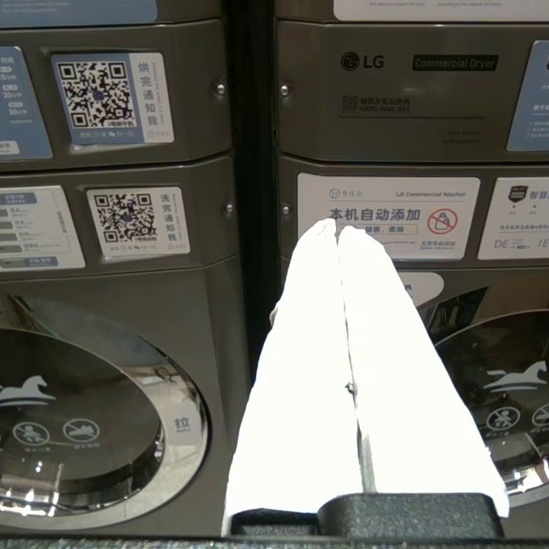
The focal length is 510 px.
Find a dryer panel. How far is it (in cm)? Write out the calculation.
Position in the image: (454, 63)
Endpoints: (531, 25), (531, 161)
Apparent span = 161 - 25 = 136 px
True span ≈ 13.2 cm
Depth = focal length * true span / apparent span = 510 * 13.2 / 136 = 49.5 cm
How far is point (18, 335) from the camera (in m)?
0.67
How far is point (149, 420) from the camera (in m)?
0.78
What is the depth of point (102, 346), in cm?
67.8
